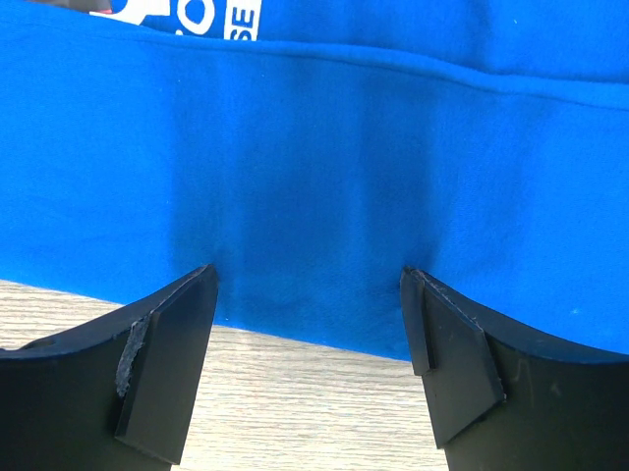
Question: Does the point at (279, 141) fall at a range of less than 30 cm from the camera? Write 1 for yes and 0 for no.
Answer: 1

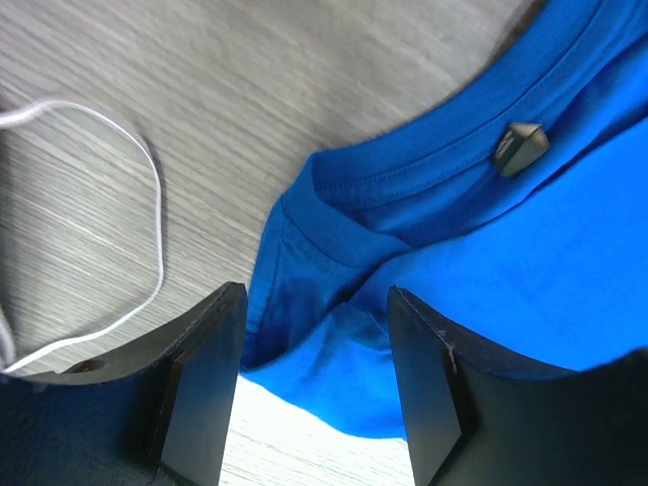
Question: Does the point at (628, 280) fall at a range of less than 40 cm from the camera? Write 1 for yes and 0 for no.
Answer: 1

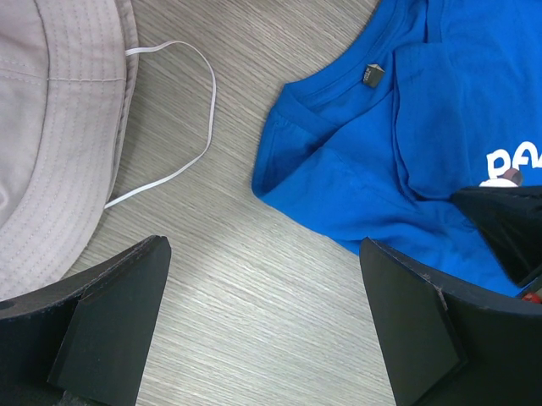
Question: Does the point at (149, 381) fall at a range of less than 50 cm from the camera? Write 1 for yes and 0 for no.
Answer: 1

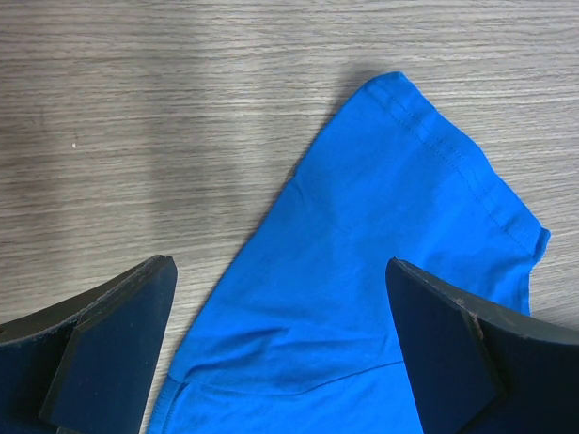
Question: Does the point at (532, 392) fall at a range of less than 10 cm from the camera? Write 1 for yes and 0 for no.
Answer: 1

